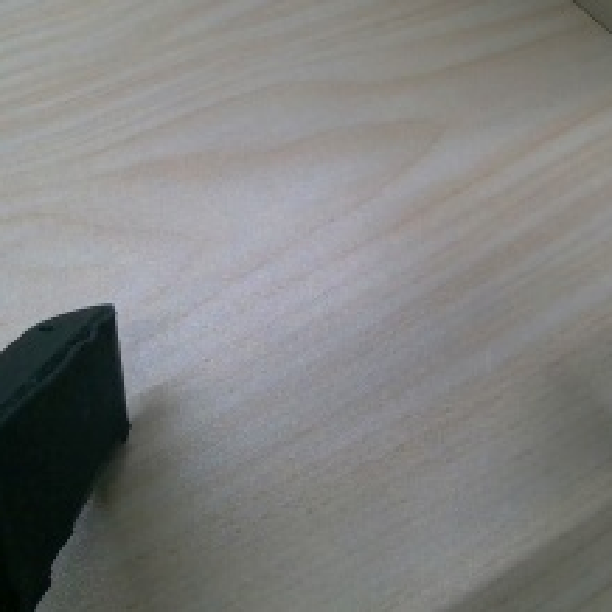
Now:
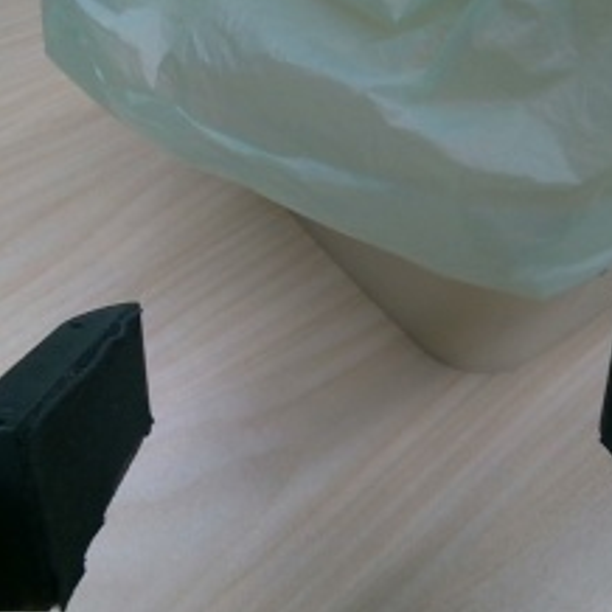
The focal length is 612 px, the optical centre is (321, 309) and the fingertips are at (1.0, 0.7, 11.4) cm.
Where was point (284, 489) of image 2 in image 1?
[423, 160]
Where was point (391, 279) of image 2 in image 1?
out of view
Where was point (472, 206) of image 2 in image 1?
out of view
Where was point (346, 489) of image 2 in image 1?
[505, 173]
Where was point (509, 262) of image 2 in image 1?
out of view
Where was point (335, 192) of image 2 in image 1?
out of view
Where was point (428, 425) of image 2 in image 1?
out of view
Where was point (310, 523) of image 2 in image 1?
[452, 202]
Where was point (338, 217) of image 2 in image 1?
out of view
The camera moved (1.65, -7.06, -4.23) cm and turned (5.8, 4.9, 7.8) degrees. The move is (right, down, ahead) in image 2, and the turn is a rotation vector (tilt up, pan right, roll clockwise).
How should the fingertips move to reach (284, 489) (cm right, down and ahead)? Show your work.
Same point in image 1: (423, 160)
Lens distortion: small
Without the rotation = (423, 160) rotated by (-5.8, -4.9, -7.8) degrees = (352, 217)
Shift in y = 217 - 489 = -272 px
Pixels from centre = 217 - 309 = -92 px
Depth = (focal length * move down - pixels from centre * move ahead) / shift = (612 * (-7.06) - (-92) * (-4.23)) / (-272) = (-4320.72 - 389.16) / (-272) = -4709.88 / (-272) = 17.3 cm
Right of the camera = (x - centre x) * depth / focal length = (284 - 321) * 17.3 / 612 = -1.0 cm
Down from the camera = (y - centre y) * depth / focal length = (489 - 309) * 17.3 / 612 = 5.1 cm
From the fingertips = (right, down, depth) - fingertips = (-1.0, 5.1, 17.3) - (1.0, 0.7, 11.4) = (-2.0, 4.4, 5.9) cm
Between the fingers? no
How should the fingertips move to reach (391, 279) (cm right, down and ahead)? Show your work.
Same point in image 1: out of view, so can't triangulate
Estimated depth ≈ 18.8 cm
Right of the camera = (x - centre x) * depth / focal length = (391 - 321) * 18.8 / 612 = 2.2 cm
Down from the camera = (y - centre y) * depth / focal length = (279 - 309) * 18.8 / 612 = -0.9 cm
From the fingertips = (right, down, depth) - fingertips = (2.2, -0.9, 18.8) - (1.0, 0.7, 11.4) = (1.2, -1.6, 7.4) cm
Between the fingers? no
